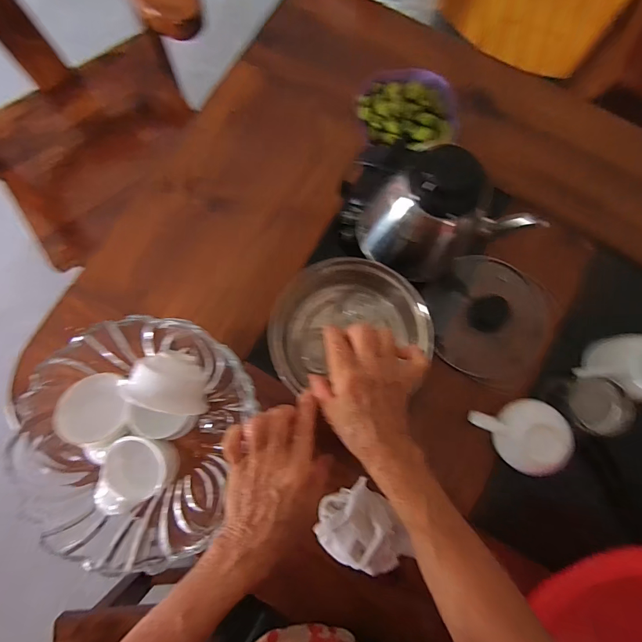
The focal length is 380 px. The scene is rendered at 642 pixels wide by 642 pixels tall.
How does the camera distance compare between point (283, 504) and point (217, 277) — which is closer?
point (283, 504)

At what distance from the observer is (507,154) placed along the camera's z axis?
573 millimetres

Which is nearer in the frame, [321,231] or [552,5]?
[321,231]

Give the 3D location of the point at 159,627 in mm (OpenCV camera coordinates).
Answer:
(-118, 223, 278)

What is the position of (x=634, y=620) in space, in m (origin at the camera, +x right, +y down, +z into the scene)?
(0.340, 0.326, 0.414)

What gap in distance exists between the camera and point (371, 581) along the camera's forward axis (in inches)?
17.06

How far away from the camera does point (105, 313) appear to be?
482 millimetres

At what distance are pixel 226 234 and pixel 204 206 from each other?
0.049 m

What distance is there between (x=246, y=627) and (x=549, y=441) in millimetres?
451

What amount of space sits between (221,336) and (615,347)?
18.58 inches

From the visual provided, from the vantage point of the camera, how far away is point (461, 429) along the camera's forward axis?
0.467 m

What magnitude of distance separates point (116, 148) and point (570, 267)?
100.4 cm

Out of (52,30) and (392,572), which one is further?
(52,30)

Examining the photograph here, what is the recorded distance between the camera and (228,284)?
497 mm

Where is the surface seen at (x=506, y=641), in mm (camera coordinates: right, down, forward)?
(129, 222, 264)

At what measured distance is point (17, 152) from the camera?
99.1 centimetres

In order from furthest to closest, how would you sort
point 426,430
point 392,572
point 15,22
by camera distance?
1. point 15,22
2. point 426,430
3. point 392,572

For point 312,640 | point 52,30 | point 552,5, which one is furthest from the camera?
point 52,30

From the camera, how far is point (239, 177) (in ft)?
1.650

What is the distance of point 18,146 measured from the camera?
0.980 m

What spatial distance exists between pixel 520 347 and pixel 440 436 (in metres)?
0.151

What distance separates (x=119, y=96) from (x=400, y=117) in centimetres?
84.2

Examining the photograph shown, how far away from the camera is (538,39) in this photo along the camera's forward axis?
123.6 centimetres
